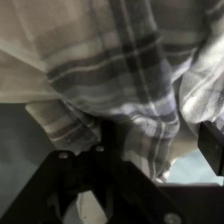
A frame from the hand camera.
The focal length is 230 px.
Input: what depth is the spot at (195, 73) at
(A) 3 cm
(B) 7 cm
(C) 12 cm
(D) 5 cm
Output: (C)
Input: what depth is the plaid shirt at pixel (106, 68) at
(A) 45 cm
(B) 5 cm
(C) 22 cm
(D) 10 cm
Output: (D)
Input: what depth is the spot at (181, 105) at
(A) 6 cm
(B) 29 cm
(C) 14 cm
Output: (C)
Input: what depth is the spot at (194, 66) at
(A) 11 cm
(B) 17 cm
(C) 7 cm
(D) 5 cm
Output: (A)
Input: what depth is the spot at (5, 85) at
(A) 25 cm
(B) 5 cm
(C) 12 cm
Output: (C)
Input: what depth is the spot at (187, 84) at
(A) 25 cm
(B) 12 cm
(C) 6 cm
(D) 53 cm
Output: (B)
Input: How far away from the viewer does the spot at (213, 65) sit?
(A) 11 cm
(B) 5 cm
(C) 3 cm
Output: (A)
